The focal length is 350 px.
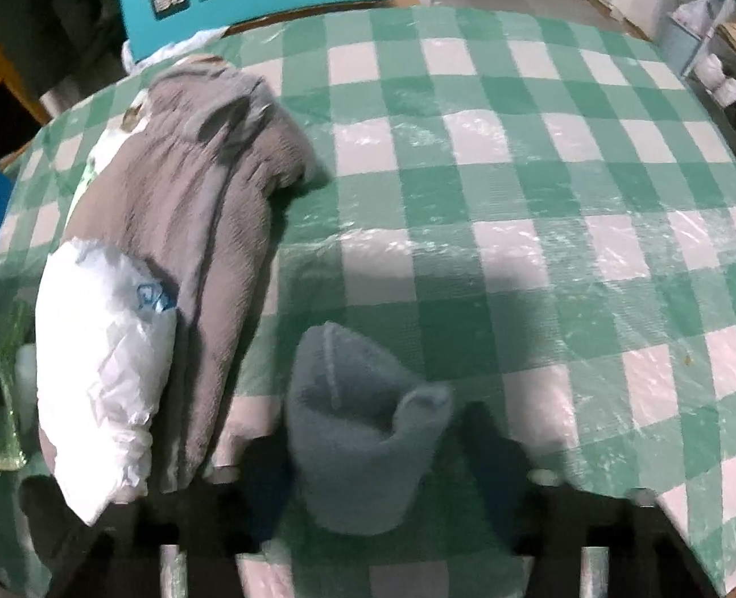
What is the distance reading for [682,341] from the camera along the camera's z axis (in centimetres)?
12.0

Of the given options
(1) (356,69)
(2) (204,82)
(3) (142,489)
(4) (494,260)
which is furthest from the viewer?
(1) (356,69)

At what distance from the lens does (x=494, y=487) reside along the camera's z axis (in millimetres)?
74

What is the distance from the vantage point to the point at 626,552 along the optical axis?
1.71 inches

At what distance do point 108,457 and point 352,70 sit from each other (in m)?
0.225

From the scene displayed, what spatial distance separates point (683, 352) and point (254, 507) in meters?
0.189

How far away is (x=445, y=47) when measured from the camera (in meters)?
0.182

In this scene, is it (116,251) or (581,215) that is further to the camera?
(581,215)

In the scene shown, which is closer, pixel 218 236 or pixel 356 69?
pixel 218 236

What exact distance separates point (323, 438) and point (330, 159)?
0.444 ft

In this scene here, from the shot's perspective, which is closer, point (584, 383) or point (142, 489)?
point (142, 489)

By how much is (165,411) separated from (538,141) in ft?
0.707

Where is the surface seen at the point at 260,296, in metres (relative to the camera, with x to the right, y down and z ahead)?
(-0.048, -0.002, 0.151)

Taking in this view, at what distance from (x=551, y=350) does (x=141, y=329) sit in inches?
5.87

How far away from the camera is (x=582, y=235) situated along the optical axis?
0.145 metres

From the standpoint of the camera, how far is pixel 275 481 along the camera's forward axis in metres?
0.081

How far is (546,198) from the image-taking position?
153 mm

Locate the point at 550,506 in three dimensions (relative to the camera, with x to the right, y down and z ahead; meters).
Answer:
(0.040, 0.046, 0.060)

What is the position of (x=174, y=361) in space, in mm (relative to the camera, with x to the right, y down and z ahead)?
(-69, 21, 111)

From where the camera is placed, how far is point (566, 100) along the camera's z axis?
16.9cm

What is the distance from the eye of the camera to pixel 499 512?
0.068 metres

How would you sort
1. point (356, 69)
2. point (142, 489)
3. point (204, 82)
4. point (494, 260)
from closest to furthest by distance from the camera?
point (142, 489) → point (204, 82) → point (494, 260) → point (356, 69)

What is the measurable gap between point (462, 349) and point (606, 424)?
0.238ft
